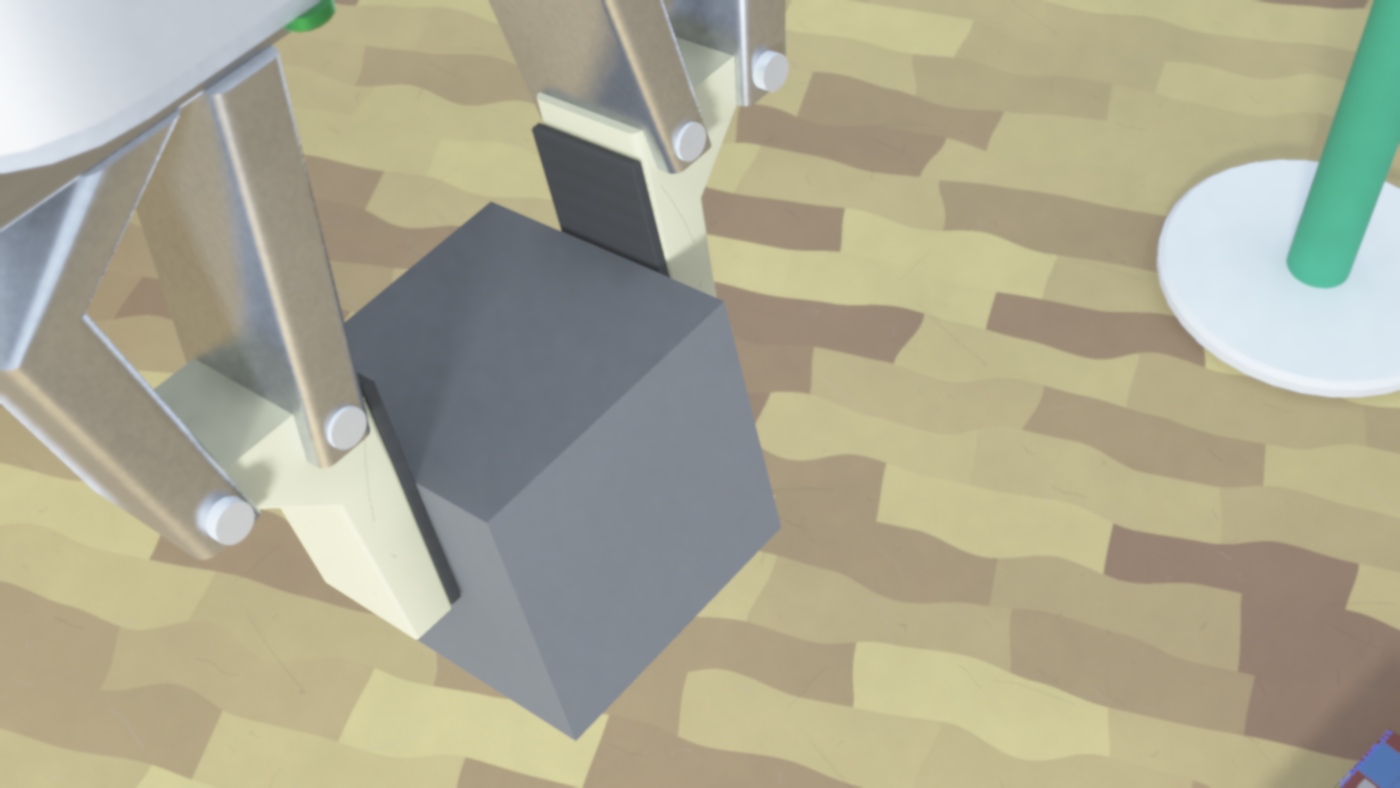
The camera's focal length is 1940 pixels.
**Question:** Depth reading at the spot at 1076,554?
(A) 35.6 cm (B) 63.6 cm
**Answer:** (B)

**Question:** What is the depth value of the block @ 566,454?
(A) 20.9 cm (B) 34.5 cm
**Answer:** (A)

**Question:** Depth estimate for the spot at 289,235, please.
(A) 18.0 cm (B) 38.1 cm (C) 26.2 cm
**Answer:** (A)

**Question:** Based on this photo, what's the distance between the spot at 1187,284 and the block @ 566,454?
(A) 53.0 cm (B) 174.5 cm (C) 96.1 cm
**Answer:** (A)

